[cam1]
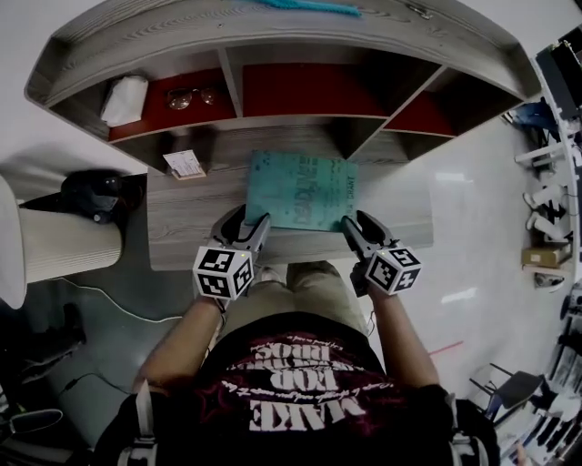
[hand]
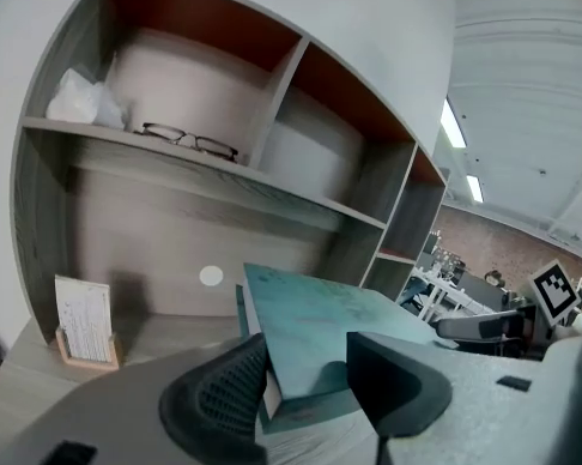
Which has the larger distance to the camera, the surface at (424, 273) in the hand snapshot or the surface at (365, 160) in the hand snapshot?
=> The surface at (424, 273) in the hand snapshot.
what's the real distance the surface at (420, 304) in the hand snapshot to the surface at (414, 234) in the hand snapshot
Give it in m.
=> 2.92 metres.
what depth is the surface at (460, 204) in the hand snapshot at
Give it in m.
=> 3.74 metres.
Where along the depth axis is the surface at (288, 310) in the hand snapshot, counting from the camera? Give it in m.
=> 0.12 metres.
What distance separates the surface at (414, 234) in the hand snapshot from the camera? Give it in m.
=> 0.51 metres.
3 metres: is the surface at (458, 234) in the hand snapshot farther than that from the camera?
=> Yes.
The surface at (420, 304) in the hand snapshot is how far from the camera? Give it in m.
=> 2.48 metres.
